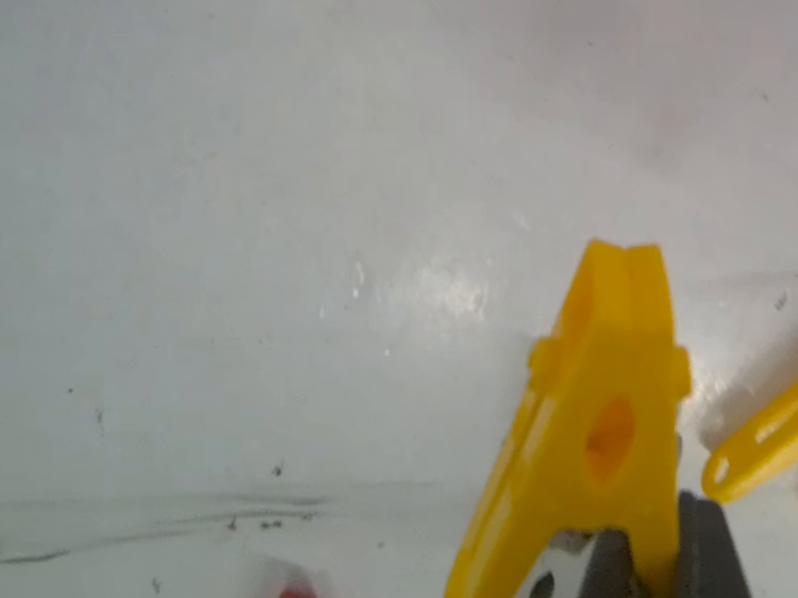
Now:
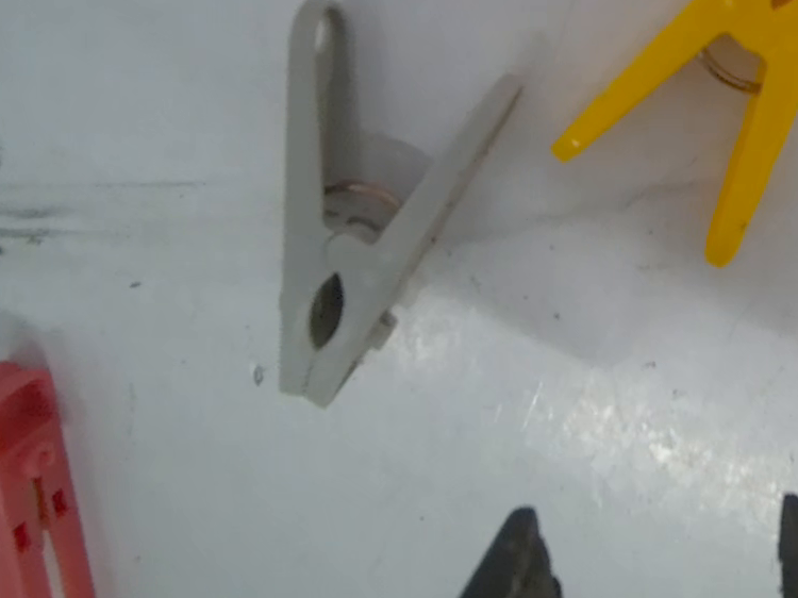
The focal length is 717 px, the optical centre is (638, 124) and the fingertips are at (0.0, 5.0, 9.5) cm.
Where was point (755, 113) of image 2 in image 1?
out of view
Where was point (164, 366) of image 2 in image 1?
[401, 594]
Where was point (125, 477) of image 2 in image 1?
out of view
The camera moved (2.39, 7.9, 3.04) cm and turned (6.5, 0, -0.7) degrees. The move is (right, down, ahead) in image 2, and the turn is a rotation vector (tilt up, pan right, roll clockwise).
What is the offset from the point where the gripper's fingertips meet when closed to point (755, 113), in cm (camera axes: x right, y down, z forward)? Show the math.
Same point in image 1: out of view, so can't triangulate
Depth ≈ 9.9 cm
Right of the camera = (x - centre x) * depth / focal length = (755 - 638) * 9.9 / 717 = 1.6 cm
Down from the camera = (y - centre y) * depth / focal length = (113 - 124) * 9.9 / 717 = -0.2 cm
From the fingertips = (right, down, depth) - fingertips = (1.6, -0.2, 9.9) - (0.0, 5.0, 9.5) = (1.6, -5.2, 0.4) cm
Would the fingertips close on that exact spot? no
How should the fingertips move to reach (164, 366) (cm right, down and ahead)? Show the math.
Same point in image 1: (401, 594)
Lens distortion: small, but non-square pixels can throw off triangulation
Depth ≈ 12.0 cm
Right of the camera ≈ -8.0 cm
Down from the camera ≈ 3.8 cm
From the fingertips = (right, down, depth) - fingertips = (-8.0, 3.8, 12.0) - (0.0, 5.0, 9.5) = (-8.0, -1.2, 2.5) cm
Would the fingertips close on that exact spot? no
